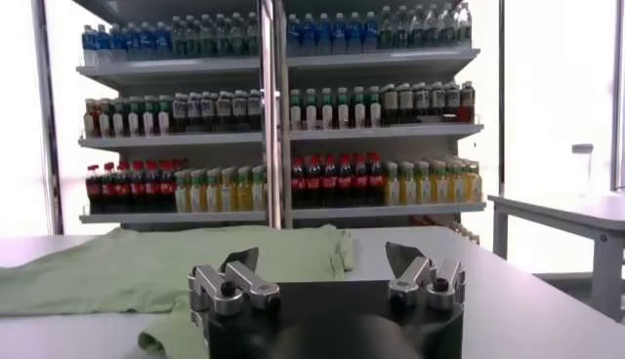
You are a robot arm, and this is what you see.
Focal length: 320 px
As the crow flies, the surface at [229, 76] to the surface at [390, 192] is 0.98 m.
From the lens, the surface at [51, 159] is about 2.11 m away.
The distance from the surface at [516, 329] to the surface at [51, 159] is 2.66 m.
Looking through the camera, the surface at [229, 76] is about 1.63 m away.
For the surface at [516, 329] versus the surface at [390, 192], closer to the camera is the surface at [516, 329].
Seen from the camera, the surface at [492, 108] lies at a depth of 1.89 m.
